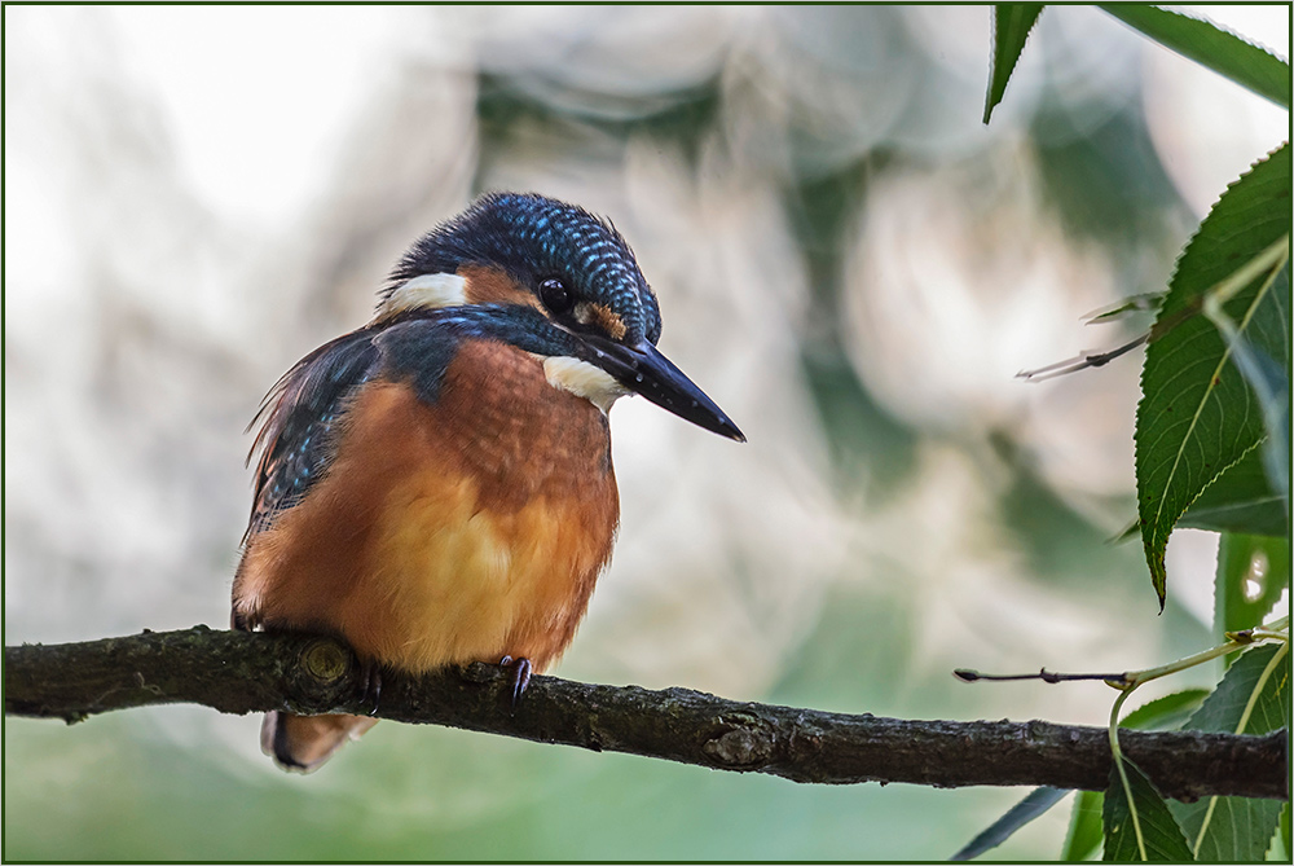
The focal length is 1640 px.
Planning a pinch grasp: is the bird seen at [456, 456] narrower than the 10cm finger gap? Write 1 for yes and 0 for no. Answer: 1
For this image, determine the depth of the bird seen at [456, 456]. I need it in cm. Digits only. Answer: 29.8
